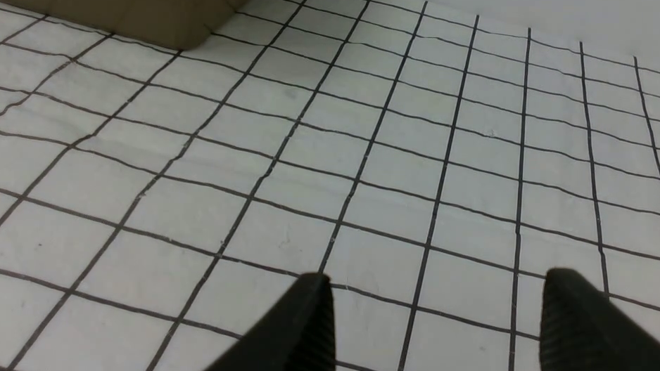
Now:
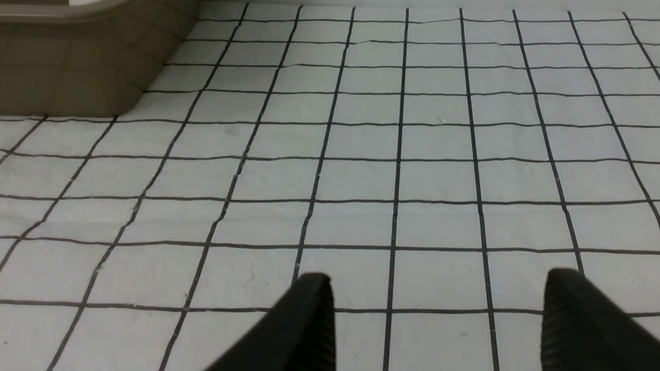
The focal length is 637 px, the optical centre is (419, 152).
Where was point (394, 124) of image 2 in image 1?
[447, 125]
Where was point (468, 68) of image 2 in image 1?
[528, 88]
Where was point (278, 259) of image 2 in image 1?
[316, 229]
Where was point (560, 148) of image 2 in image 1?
[605, 189]
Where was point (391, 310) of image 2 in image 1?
[416, 306]
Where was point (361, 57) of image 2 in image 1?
[425, 51]
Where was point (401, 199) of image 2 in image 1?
[442, 200]
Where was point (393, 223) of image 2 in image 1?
[431, 222]
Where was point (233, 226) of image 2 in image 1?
[277, 186]
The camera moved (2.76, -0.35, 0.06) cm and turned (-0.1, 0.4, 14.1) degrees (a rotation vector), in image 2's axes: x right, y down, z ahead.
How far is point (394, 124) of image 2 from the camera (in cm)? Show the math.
Same point in image 1: (447, 125)
Lens distortion: small
Without the rotation = (447, 125) rotated by (0.1, -0.4, -14.1) degrees = (435, 118)
Parallax in x = 435 - 394 = 41 px
Pixels from centre = 435 - 419 = 16 px
Depth = (focal length * move right - pixels from centre * move ahead) / parallax = (637 * 2.76 - 16 * 0.06) / 41 = (1758.12 - 0.96) / 41 = 1757.16 / 41 = 42.9 cm
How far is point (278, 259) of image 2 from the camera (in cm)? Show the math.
Same point in image 1: (316, 229)
Lens distortion: small
Without the rotation = (316, 229) rotated by (0.1, -0.4, -14.1) degrees = (333, 251)
Parallax in x = 333 - 278 = 55 px
Pixels from centre = 333 - 419 = -86 px
Depth = (focal length * move right - pixels from centre * move ahead) / parallax = (637 * 2.76 - (-86) * 0.06) / 55 = (1758.12 - (-5.16)) / 55 = 1763.28 / 55 = 32.1 cm
